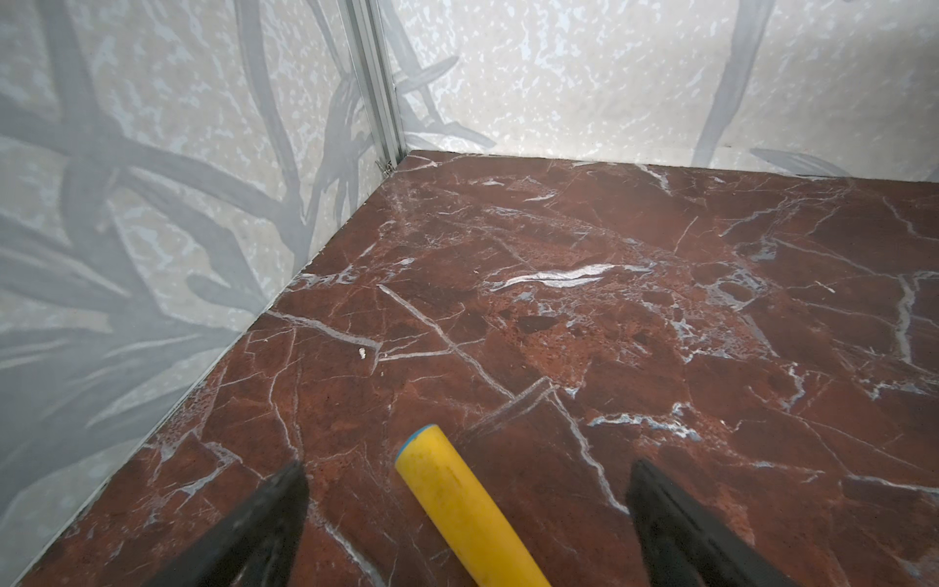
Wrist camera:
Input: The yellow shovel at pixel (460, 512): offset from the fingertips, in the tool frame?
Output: Left: 0.002 m / down: 0.048 m / forward: 0.021 m
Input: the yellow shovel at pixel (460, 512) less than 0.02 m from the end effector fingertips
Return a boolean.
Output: False
